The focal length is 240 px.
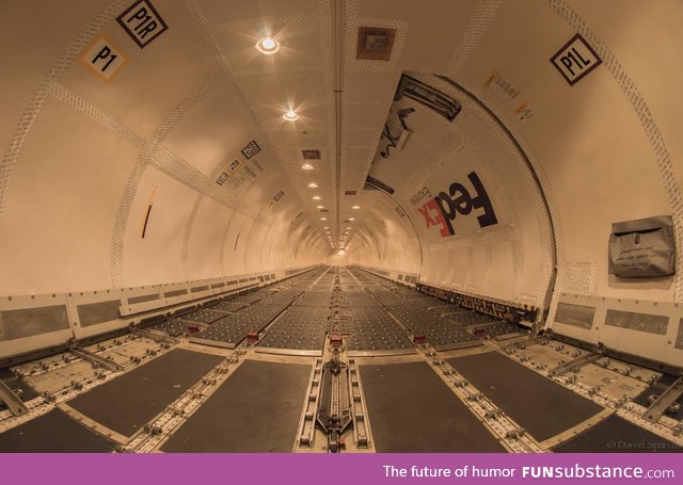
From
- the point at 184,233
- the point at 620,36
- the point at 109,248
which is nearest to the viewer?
the point at 620,36

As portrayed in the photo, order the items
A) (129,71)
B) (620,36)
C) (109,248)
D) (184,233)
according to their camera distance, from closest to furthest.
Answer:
(620,36), (129,71), (109,248), (184,233)

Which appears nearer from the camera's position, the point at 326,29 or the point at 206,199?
the point at 326,29

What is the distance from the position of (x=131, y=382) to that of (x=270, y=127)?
5.32 metres

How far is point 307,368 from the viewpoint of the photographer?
3.19 m

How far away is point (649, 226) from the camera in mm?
2994

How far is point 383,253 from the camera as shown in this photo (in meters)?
19.8

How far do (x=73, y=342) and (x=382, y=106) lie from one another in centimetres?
652

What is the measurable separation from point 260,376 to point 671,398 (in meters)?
4.19

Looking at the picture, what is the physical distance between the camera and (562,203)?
13.3 ft

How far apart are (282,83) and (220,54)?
1.03 meters

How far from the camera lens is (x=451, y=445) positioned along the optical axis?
6.30ft

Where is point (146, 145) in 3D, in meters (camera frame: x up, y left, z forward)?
(1.66, 3.32, 4.13)

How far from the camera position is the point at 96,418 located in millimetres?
2133

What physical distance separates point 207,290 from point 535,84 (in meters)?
8.51

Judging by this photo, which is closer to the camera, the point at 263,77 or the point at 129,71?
the point at 129,71

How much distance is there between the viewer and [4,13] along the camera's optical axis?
2283mm

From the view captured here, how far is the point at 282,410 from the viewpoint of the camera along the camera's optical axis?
2.31 metres

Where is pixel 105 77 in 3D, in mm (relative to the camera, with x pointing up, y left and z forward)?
(2136, 3052, 3131)

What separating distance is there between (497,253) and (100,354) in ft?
25.3

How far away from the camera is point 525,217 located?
4.88 meters

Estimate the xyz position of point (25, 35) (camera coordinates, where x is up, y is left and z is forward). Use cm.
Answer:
(208, 317, 243)

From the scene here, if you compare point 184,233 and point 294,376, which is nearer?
point 294,376
